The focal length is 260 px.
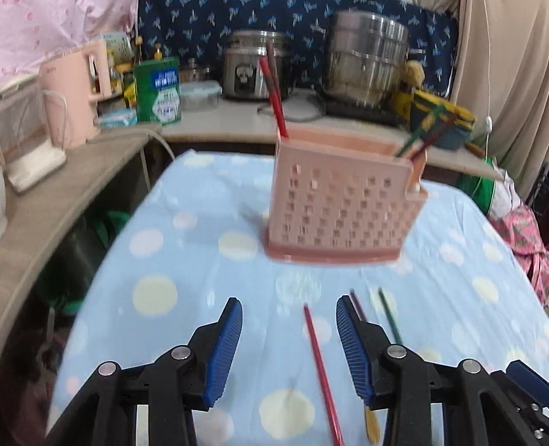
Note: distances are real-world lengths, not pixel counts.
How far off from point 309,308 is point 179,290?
141mm

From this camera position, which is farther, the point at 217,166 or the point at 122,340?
the point at 217,166

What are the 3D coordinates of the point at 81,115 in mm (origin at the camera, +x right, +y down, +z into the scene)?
(-457, -258, 452)

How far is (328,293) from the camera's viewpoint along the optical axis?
0.277 metres

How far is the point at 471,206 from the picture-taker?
0.480 metres

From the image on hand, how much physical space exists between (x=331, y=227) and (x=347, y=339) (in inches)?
7.66

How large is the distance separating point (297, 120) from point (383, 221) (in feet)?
1.652

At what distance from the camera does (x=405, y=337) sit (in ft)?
0.767

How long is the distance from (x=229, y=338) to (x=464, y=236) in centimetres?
46.5

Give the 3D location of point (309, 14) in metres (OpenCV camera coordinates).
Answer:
(0.130, -0.859, 0.807)

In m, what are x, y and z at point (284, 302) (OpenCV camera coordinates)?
(0.010, 0.083, 0.263)

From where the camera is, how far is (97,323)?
8.45 inches

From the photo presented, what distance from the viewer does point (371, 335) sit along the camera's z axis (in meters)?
0.082

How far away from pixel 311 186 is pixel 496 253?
1.302 feet

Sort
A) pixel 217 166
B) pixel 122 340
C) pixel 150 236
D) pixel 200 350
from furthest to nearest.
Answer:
pixel 217 166
pixel 150 236
pixel 122 340
pixel 200 350

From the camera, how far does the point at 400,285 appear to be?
0.954 feet

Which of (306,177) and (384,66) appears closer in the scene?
(306,177)

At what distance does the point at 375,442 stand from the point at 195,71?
1.136 meters

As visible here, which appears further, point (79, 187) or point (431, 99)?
point (431, 99)

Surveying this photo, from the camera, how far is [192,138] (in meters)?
0.585

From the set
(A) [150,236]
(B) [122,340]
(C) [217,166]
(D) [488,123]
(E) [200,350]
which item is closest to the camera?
(E) [200,350]

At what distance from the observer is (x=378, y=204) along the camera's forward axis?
26.7cm

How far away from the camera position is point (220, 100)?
0.848m
